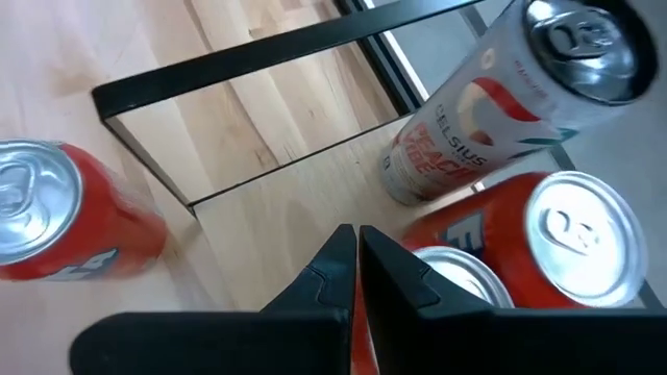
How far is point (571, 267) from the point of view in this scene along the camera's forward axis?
0.424 ft

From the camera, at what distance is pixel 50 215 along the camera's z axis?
0.465 feet

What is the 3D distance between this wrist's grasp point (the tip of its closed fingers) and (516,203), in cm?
7.2

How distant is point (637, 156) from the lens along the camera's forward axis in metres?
1.500

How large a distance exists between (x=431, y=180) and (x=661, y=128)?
6.700 feet

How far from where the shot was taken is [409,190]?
22.7cm

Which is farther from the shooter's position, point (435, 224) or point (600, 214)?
point (435, 224)

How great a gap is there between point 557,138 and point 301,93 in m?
0.229

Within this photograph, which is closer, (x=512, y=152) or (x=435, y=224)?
(x=512, y=152)

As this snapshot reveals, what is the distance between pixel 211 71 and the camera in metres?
0.110

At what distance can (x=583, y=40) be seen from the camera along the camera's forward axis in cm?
11.8

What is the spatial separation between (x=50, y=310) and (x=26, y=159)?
14.5 centimetres

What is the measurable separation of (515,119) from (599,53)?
33 mm

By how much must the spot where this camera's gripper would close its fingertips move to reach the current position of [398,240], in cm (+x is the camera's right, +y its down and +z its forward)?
(3.8, 2.1, 13.6)

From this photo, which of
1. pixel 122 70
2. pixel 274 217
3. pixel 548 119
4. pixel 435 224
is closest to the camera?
pixel 548 119

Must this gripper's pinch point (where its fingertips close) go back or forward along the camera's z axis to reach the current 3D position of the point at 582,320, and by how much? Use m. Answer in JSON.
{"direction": "back", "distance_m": 0.075}

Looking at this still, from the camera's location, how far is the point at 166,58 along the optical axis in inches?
11.86

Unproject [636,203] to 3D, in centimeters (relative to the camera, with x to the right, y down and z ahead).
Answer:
(129.2, 7.9, 142.2)

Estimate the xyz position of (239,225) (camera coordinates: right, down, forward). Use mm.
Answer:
(-62, 27, 229)

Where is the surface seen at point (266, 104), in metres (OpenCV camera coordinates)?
(-0.059, -0.073, 0.307)

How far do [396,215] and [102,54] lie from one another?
0.284 m

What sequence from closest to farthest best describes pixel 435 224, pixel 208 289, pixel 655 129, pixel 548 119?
pixel 548 119 < pixel 435 224 < pixel 208 289 < pixel 655 129

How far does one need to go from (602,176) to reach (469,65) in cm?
170.0

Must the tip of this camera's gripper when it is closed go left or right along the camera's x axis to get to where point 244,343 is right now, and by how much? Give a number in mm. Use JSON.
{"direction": "left", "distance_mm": 19}

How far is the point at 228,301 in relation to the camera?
0.837ft

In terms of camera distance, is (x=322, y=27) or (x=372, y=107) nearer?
(x=322, y=27)

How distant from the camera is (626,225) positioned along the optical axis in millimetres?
139
